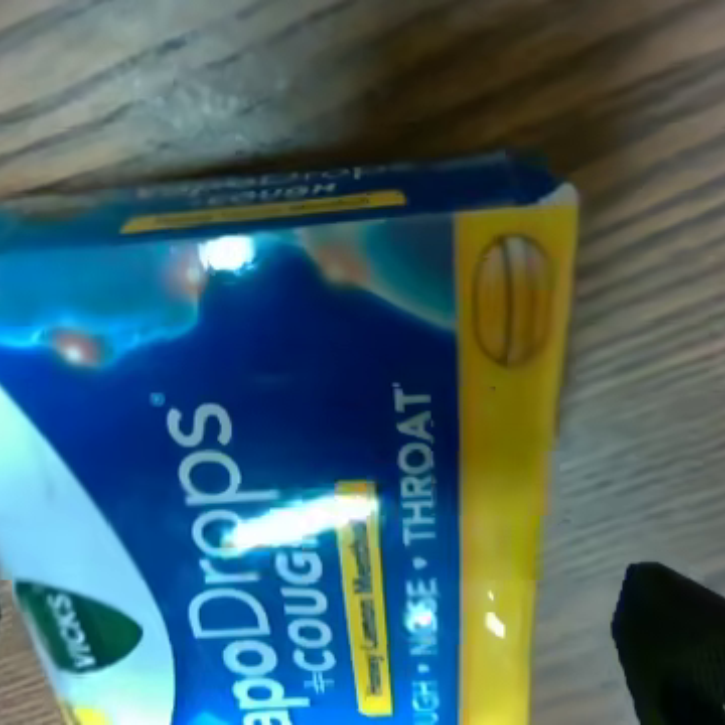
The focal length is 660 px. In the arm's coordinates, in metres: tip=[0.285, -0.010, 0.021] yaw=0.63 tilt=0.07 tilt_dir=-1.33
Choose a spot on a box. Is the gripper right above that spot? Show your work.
Box: pixel (228, 365)
Going straight down, the gripper lands at: (294, 599)
Offset right in the picture ≈ -0.008 m
Offset up in the picture ≈ 0.039 m
Picture right, in the arm's axes = (cos(yaw), sin(yaw)) = (cos(0.63), sin(0.63)) = (0.808, 0.589)
Picture up, in the arm's axes = (-sin(yaw), cos(yaw)) = (-0.589, 0.808)
Move = offset right · picture right + offset up · picture up = -0.008 · (0.808, 0.589) + 0.039 · (-0.589, 0.808) = (-0.029, 0.027) m
Goal = tip + move = (0.285, -0.010) + (-0.029, 0.027) = (0.256, 0.017) m
Length of the move = √((-0.029)² + 0.027²) = 0.040 m
Lined up (within 0.02 m)? 0.040 ≥ 0.02, so no
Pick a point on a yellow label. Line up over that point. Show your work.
Yellow label: pixel (357, 534)
Going straight down, the gripper lands at: (294, 599)
Offset right in the picture ≈ 0.008 m
Offset up in the picture ≈ 0.016 m
Picture right, in the arm's axes = (cos(yaw), sin(yaw)) = (cos(0.63), sin(0.63)) = (0.808, 0.589)
Picture up, in the arm's axes = (-sin(yaw), cos(yaw)) = (-0.589, 0.808)
Move = offset right · picture right + offset up · picture up = 0.008 · (0.808, 0.589) + 0.016 · (-0.589, 0.808) = (-0.003, 0.018) m
Goal = tip + move = (0.285, -0.010) + (-0.003, 0.018) = (0.282, 0.008) m
Length of the move = √((-0.003)² + 0.018²) = 0.018 m
Lined up before the move (within 0.02 m)? 0.018 < 0.02, so yes
